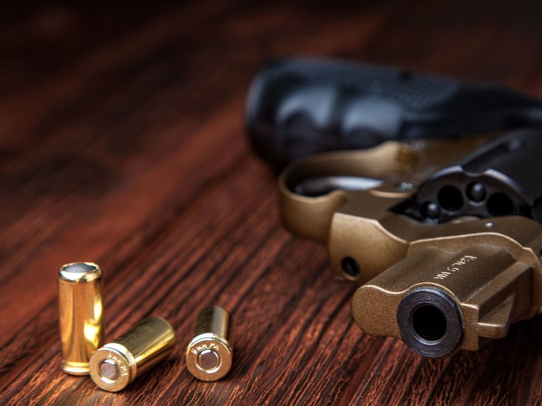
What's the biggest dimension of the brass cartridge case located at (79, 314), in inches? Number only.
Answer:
0.9
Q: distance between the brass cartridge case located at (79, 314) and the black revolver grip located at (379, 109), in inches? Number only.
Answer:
4.5
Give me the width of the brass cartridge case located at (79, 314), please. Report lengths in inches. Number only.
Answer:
0.3
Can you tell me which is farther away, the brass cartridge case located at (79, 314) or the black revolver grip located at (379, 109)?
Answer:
black revolver grip
